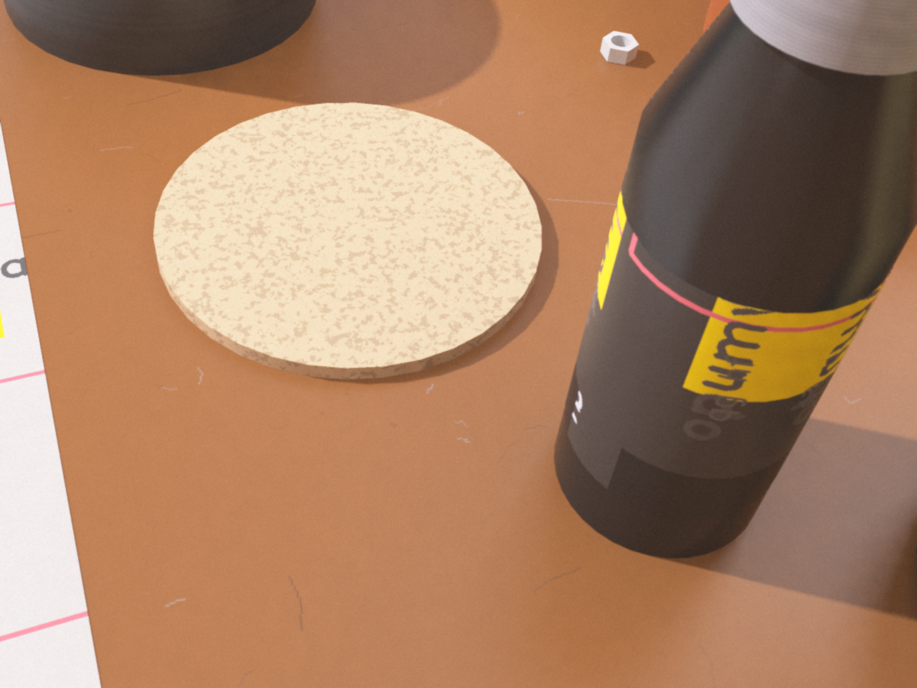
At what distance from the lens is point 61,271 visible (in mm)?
246

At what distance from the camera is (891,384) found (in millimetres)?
244

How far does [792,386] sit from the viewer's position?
0.554 ft

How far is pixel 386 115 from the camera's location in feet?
0.947

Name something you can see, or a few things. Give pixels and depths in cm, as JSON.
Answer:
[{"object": "nut", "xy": [619, 47], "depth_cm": 31.8}]

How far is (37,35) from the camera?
11.76 inches

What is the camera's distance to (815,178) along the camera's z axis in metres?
0.140

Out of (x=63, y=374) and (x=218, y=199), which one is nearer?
(x=63, y=374)

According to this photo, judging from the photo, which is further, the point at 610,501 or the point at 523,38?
the point at 523,38

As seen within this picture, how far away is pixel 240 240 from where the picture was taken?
0.252 meters

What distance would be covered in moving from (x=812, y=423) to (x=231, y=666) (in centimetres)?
13.5

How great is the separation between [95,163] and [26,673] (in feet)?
0.454

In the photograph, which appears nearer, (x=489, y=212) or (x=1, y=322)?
(x=1, y=322)

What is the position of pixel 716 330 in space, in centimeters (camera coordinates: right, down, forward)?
(3.9, -0.2, 15.9)

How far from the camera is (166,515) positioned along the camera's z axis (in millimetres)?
206

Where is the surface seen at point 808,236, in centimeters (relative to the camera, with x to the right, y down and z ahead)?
(4.8, -1.5, 14.4)

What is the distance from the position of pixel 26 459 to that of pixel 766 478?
146mm

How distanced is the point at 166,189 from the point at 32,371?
6.0 centimetres
